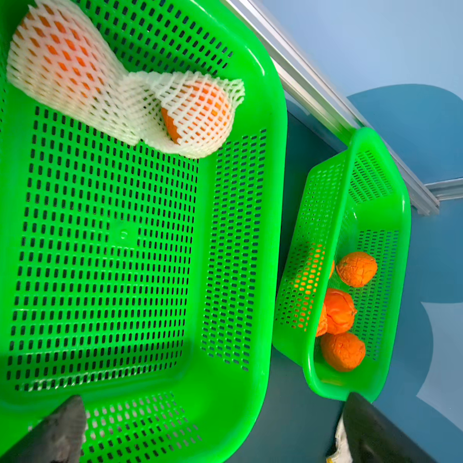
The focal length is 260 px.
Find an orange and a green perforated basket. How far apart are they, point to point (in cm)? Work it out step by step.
Orange: at (343, 349), depth ≈ 43.8 cm
Green perforated basket: at (354, 209), depth ≈ 52.8 cm
Gap in the image plane ≈ 24.2 cm
Depth gap = 52.8 - 43.8 = 9.0 cm
Straight-line distance = √(gap in the image plane² + depth gap²) = √(24.2² + 9.0²) = 25.8 cm
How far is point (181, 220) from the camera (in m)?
0.30
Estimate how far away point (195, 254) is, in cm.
31.2
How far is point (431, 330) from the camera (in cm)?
60.9
